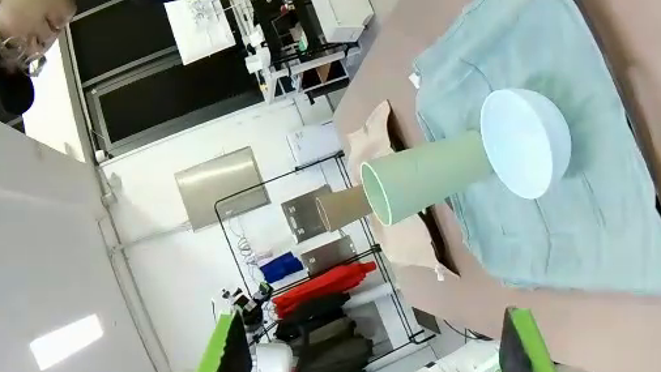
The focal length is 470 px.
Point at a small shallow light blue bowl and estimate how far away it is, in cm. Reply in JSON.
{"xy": [527, 141], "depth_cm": 42.5}
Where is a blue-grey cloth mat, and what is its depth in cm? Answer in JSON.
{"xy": [571, 235], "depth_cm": 49.3}
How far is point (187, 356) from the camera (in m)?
4.20
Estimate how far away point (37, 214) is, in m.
2.73
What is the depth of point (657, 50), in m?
0.30
